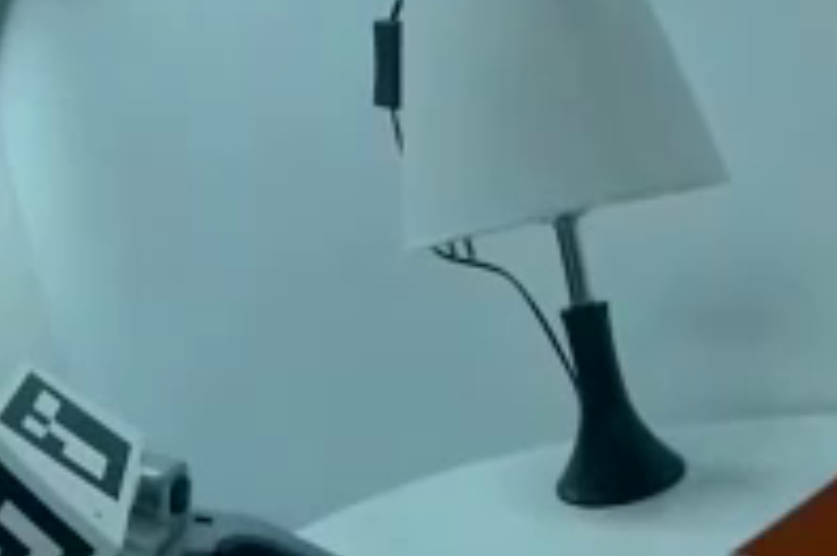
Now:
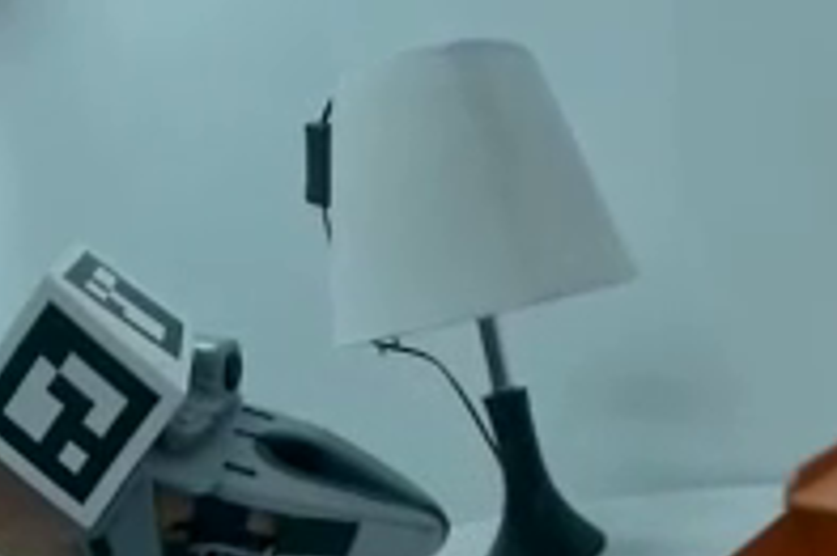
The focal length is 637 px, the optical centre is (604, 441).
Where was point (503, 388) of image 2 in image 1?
[582, 301]
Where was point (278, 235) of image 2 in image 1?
[344, 148]
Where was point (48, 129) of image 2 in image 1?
[110, 64]
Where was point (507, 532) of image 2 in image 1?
[582, 455]
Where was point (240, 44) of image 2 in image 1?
out of view
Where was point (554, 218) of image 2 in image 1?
[643, 111]
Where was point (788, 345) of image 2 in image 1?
out of view
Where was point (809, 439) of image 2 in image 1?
out of view
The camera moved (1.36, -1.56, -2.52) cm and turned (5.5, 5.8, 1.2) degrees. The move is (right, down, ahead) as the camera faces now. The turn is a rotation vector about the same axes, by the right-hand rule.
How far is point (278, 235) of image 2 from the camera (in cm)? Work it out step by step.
In image 1: (344, 148)
Lens distortion: too large to triangulate
Estimated depth ≈ 76.5 cm
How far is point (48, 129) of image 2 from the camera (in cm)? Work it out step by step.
In image 1: (110, 64)
Lens distortion: too large to triangulate
Estimated depth ≈ 104.2 cm
